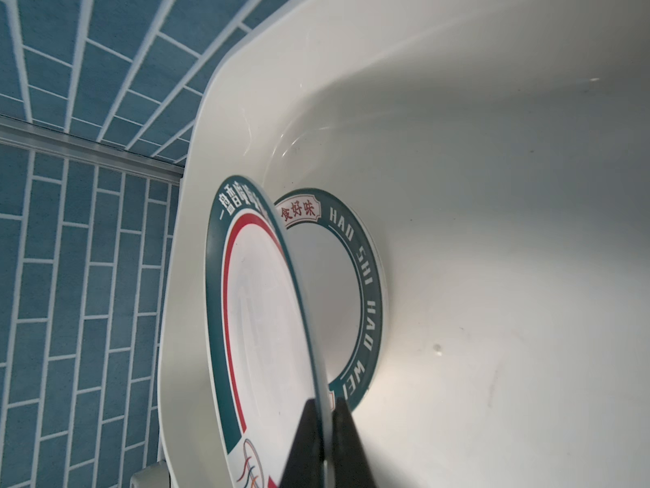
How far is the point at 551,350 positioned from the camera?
12.7 centimetres

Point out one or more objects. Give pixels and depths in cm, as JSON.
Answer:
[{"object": "plastic bin", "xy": [516, 253], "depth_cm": 14.1}, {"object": "green-banded plate", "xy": [369, 295], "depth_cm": 19.7}]

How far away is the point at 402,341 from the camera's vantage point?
0.593 feet

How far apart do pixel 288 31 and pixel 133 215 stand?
51.0 centimetres

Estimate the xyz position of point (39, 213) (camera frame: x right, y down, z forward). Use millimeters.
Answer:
(-469, -46, 447)

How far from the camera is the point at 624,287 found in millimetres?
113

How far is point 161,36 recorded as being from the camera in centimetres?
24.0

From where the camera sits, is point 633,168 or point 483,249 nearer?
point 633,168

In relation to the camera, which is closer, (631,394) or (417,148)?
(631,394)

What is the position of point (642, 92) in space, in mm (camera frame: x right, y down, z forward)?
(128, -58, 115)

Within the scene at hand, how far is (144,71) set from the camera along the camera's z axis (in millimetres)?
290

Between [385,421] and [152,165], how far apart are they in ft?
1.926

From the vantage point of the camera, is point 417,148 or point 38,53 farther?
point 38,53

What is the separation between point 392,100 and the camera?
196 millimetres

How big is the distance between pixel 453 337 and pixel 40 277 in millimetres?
617

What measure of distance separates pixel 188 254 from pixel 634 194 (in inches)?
11.32

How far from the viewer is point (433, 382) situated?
16.4 cm

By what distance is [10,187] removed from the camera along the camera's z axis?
42.6 centimetres
